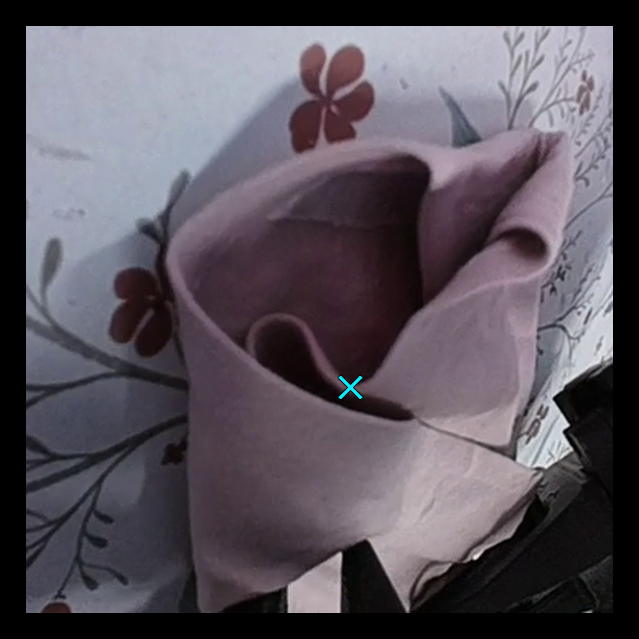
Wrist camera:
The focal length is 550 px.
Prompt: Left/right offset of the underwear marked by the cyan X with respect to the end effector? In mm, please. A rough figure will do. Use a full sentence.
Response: Laterally, the underwear marked by the cyan X lies away from the gripper tips by 6 mm to the right.

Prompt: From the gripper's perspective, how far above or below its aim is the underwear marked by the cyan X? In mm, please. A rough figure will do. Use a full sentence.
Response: In the tool frame, the underwear marked by the cyan X's up/down displacement from the approach line is 37 mm up.

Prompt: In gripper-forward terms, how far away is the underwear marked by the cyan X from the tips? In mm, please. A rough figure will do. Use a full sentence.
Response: The remaining forward travel before the fingers are even with the underwear marked by the cyan X is 6 mm.

